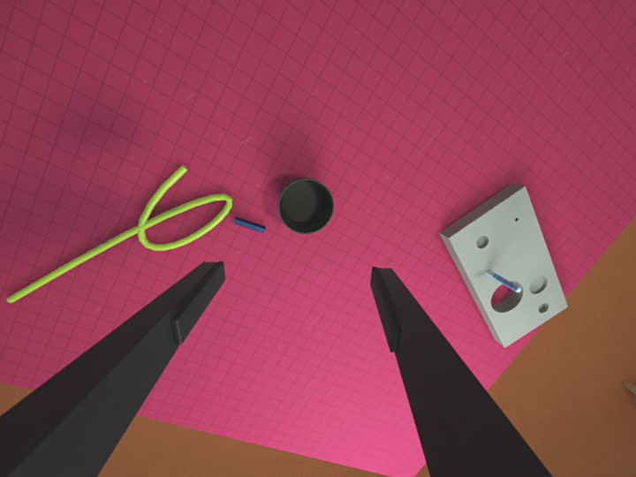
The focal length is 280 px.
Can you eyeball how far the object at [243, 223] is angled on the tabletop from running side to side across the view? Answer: Approx. 22 degrees
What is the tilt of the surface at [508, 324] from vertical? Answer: Approx. 90 degrees
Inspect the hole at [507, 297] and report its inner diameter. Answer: Approx. 4.5 cm
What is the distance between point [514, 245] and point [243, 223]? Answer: Approx. 30.9 cm
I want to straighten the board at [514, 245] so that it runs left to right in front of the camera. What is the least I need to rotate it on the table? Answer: Approx. 56 degrees
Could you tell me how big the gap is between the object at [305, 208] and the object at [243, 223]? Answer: Approx. 2.5 cm
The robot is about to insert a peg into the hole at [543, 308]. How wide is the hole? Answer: Approx. 1.5 cm
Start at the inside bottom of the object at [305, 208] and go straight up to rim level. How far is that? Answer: Approx. 2.8 cm
